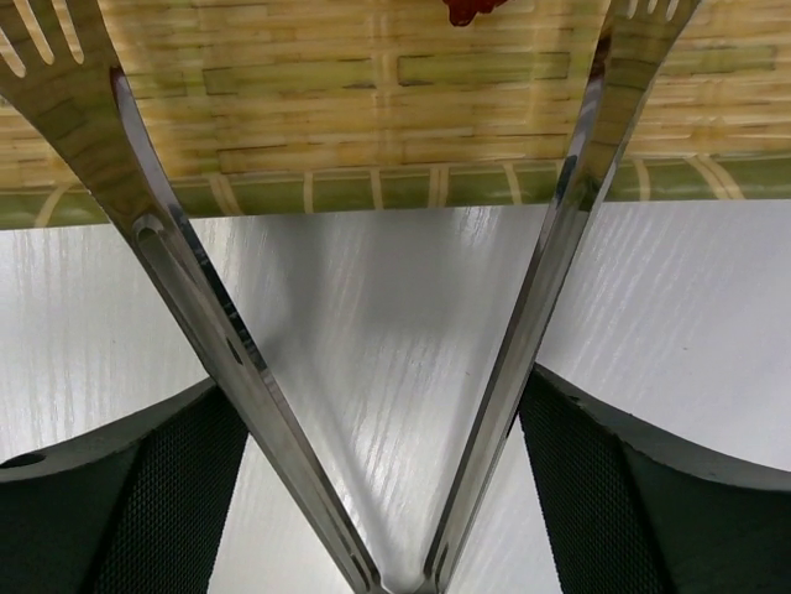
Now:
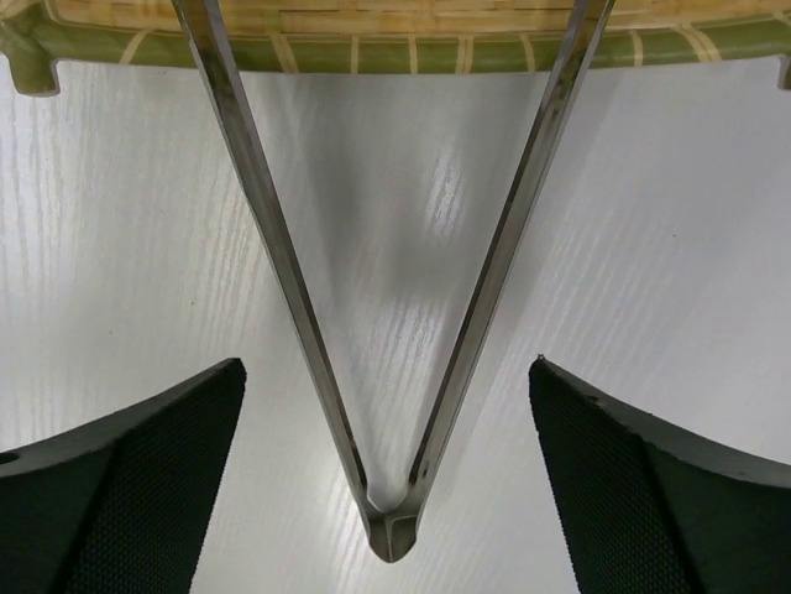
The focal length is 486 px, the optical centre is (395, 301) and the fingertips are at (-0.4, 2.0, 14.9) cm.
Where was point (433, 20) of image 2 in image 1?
[399, 150]
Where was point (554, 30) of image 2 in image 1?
[546, 158]
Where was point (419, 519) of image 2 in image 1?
out of view
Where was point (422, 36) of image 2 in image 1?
[387, 169]
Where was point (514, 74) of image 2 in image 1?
[498, 208]
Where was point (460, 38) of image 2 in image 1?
[432, 170]
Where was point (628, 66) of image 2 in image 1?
[632, 200]
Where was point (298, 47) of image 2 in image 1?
[240, 189]
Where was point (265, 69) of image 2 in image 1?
[203, 215]
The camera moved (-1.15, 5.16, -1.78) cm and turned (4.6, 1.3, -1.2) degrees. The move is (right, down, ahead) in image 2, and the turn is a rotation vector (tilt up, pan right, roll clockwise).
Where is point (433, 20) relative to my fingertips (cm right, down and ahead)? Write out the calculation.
In image 1: (399, 150)
Lens distortion: small
Without the rotation = (399, 150) rotated by (-4.6, -1.3, 1.2) degrees = (391, 192)
Shift in y = 192 − 20 = 172 px
Pixels from centre = 192 − 301 = -109 px
Depth = (focal length × move down − pixels from centre × move ahead) ÷ shift = (486 × 5.16 − (-109) × (-1.78)) ÷ 172 = (2507.76 − 194.02) ÷ 172 = 2313.74 ÷ 172 = 13.5 cm
Right of the camera = (x − centre x) × depth ÷ focal length = (433 − 395) × 13.5 ÷ 486 = 1.1 cm
Down from the camera = (y − centre y) × depth ÷ focal length = (20 − 301) × 13.5 ÷ 486 = -7.8 cm
Offset = (right, down, depth) − fingertips = (1.1, -7.8, 13.5) − (-0.4, 2.0, 14.9) = (1.5, -9.8, -1.4) cm
Between the fingers? no
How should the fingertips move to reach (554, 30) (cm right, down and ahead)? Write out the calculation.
In image 1: (546, 158)
Lens distortion: small
Without the rotation = (546, 158) rotated by (-4.6, -1.3, 1.2) degrees = (534, 203)
Shift in y = 203 − 30 = 173 px
Pixels from centre = 203 − 301 = -98 px
Depth = (focal length × move down − pixels from centre × move ahead) ÷ shift = (486 × 5.16 − (-98) × (-1.78)) ÷ 173 = (2507.76 − 174.44) ÷ 173 = 2333.32 ÷ 173 = 13.5 cm
Right of the camera = (x − centre x) × depth ÷ focal length = (554 − 395) × 13.5 ÷ 486 = 4.4 cm
Down from the camera = (y − centre y) × depth ÷ focal length = (30 − 301) × 13.5 ÷ 486 = -7.5 cm
Offset = (right, down, depth) − fingertips = (4.4, -7.5, 13.5) − (-0.4, 2.0, 14.9) = (4.8, -9.5, -1.4) cm
Between the fingers? no
